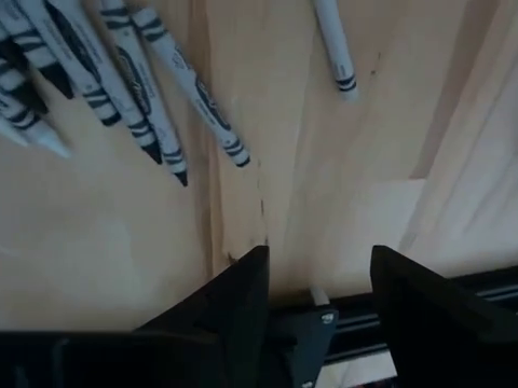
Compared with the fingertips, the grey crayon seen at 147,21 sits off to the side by 6 centimetres to the left.
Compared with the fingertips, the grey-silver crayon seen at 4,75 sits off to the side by 11 centimetres to the left.
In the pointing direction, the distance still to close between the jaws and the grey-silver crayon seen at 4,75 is 4 centimetres.
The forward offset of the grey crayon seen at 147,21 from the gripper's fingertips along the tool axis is 5 centimetres.
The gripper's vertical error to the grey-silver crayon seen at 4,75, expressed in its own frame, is 5 centimetres up.
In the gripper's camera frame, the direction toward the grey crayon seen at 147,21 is up.
